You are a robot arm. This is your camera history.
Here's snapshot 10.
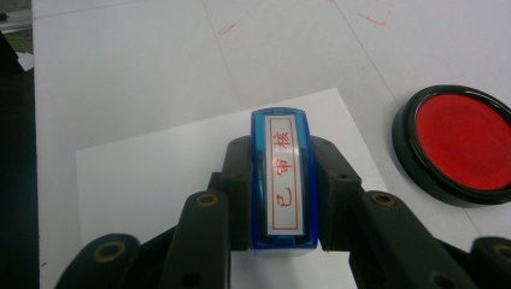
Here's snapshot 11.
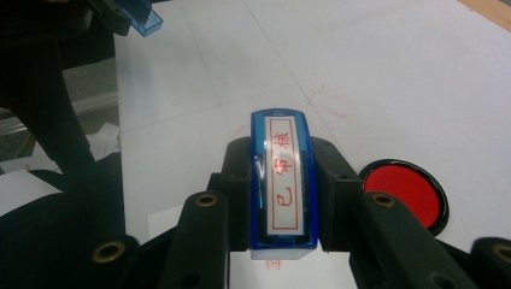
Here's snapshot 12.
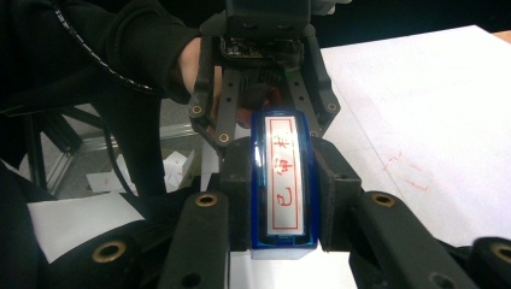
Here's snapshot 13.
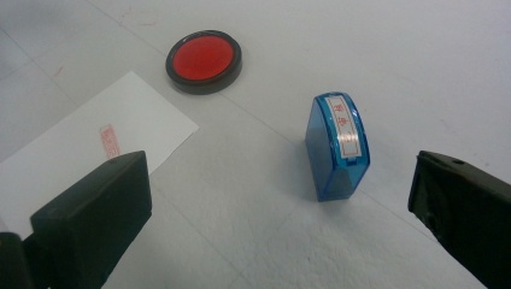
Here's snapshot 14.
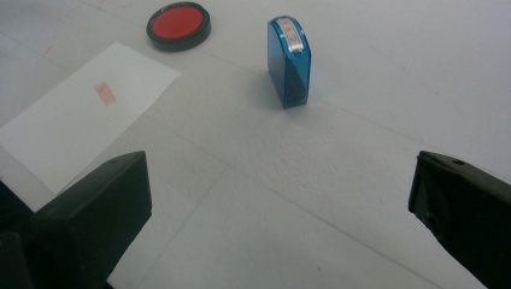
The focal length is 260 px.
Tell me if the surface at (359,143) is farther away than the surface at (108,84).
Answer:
no
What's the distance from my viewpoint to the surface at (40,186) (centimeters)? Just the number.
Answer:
20.7
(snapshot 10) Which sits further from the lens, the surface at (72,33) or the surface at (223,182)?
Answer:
surface at (72,33)
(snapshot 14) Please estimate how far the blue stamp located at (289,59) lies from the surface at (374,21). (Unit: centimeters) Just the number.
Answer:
15.6
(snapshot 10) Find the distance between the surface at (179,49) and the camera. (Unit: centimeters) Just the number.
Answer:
16.4
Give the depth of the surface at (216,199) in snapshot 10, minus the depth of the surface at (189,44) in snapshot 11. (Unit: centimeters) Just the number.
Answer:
-28.3
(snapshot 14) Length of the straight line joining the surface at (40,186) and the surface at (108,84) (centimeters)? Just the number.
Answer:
10.8
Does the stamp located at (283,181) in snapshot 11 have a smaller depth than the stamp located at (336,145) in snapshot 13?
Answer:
yes
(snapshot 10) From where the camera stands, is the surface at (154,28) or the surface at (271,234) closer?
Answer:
surface at (271,234)
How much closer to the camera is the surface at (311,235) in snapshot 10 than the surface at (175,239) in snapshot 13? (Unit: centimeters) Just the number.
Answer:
9.6
